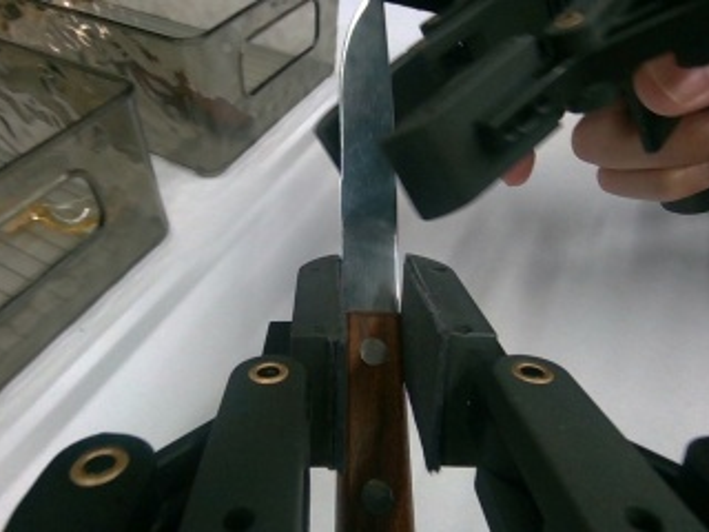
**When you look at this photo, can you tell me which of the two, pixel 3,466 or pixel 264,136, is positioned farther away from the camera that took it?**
pixel 264,136

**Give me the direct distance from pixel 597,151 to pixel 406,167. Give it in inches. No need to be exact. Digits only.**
4

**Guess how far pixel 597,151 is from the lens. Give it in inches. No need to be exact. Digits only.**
7

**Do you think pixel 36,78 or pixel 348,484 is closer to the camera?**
pixel 348,484

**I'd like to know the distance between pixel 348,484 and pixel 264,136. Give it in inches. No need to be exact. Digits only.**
10

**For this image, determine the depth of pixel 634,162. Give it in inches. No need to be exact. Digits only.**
7

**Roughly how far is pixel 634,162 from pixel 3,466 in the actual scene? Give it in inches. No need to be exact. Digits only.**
10

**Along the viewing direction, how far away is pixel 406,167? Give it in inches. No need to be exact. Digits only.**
4

